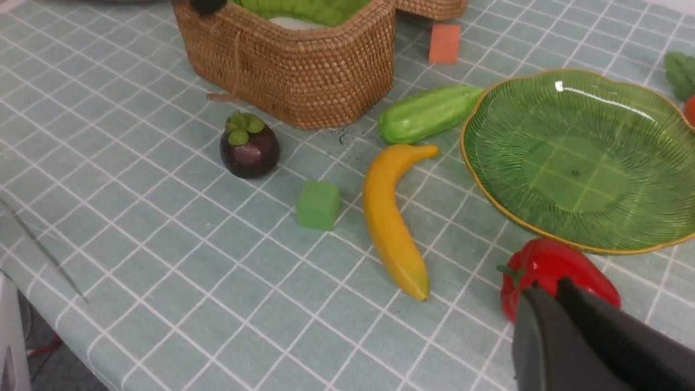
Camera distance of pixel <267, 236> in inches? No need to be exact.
roughly 20 inches
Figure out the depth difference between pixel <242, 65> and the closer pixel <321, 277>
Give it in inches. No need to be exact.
roughly 4 inches
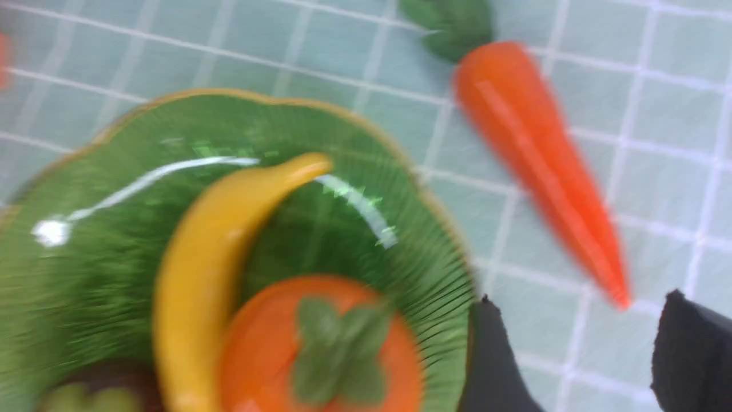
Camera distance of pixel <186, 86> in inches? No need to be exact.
roughly 12 inches
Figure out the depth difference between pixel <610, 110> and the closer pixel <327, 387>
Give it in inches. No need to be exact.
roughly 3 inches
